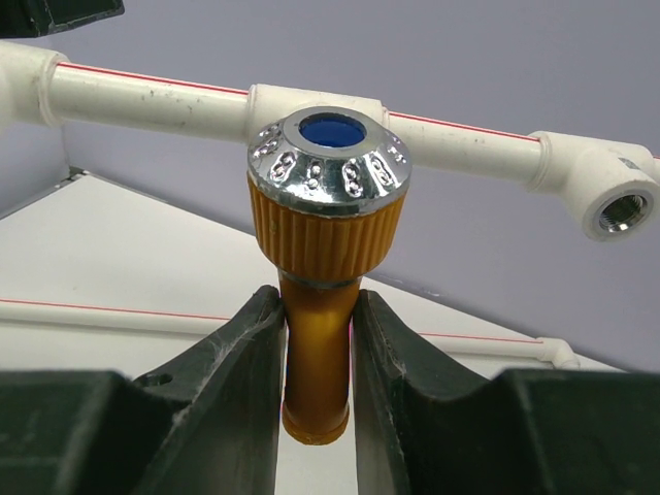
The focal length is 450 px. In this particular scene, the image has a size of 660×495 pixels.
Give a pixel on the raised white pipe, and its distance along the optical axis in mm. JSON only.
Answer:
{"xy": [151, 95], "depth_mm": 198}

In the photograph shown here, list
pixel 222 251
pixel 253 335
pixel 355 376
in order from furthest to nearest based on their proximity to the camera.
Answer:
pixel 222 251, pixel 355 376, pixel 253 335

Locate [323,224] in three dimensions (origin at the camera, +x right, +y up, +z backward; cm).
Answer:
(-0.1, 0.5, -9.6)

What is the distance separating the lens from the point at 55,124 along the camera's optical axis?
0.660 ft

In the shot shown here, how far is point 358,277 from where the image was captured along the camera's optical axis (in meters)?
0.12

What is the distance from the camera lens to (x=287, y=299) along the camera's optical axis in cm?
11.9

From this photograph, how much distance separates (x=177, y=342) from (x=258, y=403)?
504mm

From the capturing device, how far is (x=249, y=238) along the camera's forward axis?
0.75 m

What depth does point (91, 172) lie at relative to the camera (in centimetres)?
83.1

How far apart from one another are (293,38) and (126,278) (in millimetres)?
401

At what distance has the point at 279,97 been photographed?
0.20 metres

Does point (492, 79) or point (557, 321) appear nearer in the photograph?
point (492, 79)

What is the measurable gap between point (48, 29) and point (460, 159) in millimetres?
212

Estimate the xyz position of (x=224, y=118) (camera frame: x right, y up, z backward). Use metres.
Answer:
(-0.049, 0.060, -0.204)

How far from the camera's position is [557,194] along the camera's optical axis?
240 millimetres

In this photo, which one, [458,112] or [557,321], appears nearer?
[458,112]

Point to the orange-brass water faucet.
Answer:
[325,237]

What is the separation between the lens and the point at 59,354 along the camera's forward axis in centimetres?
50.6
